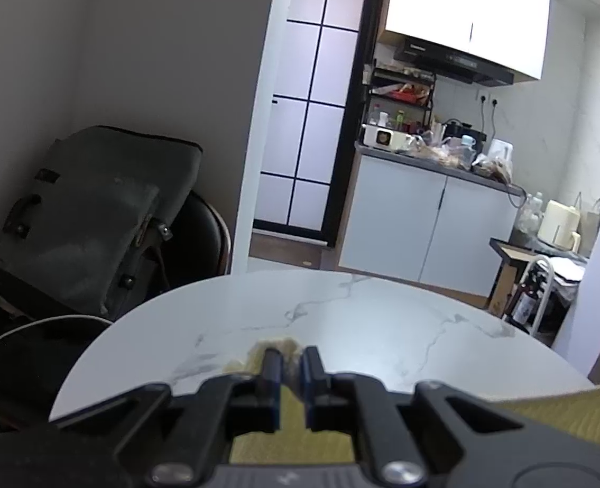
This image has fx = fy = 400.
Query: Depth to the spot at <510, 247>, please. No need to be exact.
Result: 164 cm
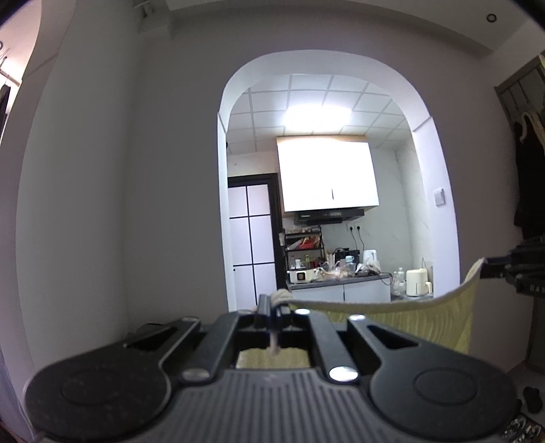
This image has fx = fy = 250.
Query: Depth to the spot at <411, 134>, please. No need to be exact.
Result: 226 cm
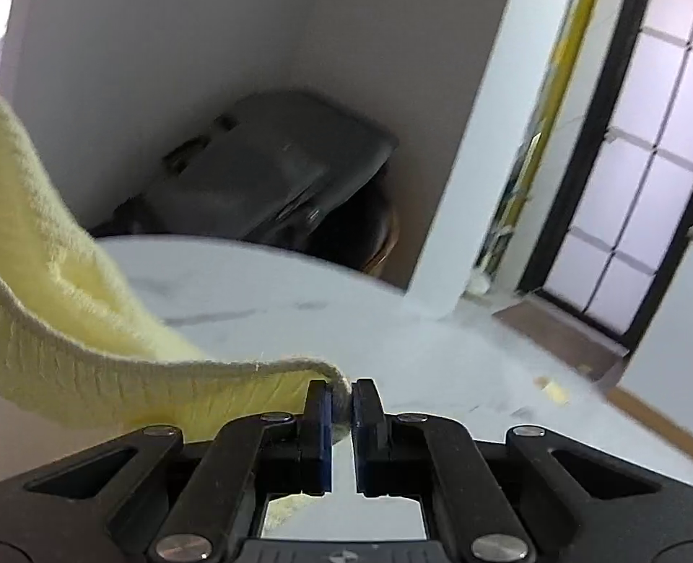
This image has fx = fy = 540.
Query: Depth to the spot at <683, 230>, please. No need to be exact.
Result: 206 cm
